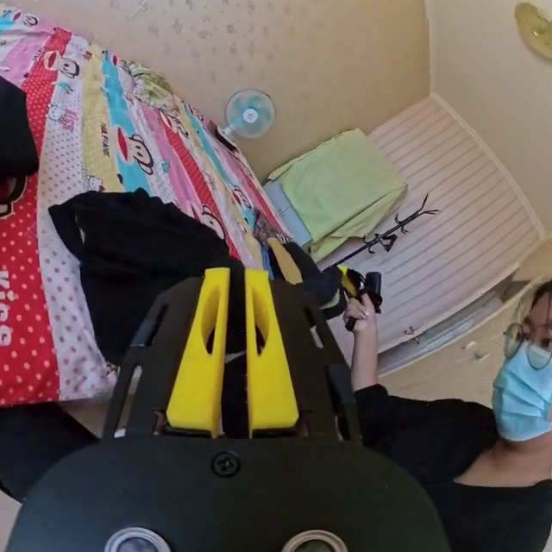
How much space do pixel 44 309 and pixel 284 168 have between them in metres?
2.893

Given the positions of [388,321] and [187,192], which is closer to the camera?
[187,192]

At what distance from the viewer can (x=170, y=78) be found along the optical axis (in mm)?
1294

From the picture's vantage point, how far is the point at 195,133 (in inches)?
52.32

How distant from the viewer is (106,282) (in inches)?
13.40

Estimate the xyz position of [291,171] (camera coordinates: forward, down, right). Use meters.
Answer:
(2.762, -1.241, 0.215)

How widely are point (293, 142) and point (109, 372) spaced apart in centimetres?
284.2

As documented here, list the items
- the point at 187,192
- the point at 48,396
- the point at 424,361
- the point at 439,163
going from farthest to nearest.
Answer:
the point at 439,163
the point at 424,361
the point at 187,192
the point at 48,396

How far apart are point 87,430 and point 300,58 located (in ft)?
8.400

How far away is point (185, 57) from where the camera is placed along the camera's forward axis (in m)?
1.208

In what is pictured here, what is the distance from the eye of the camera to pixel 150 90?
1006 mm

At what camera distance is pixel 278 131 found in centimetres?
230.7

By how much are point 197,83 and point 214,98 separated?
21.4 centimetres

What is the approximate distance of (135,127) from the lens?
2.521ft

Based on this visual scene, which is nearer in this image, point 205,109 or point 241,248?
point 241,248

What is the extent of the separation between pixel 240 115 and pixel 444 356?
7.924 ft

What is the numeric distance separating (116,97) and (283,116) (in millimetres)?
1785

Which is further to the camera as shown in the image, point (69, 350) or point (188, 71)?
point (188, 71)

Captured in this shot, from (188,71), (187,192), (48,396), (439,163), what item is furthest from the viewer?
(439,163)

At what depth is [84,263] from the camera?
332 millimetres

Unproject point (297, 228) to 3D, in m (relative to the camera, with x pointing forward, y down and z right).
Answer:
(2.691, -0.519, 0.250)

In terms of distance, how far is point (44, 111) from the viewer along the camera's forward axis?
0.372 metres

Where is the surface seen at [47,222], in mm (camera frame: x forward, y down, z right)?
(316, -100, -419)
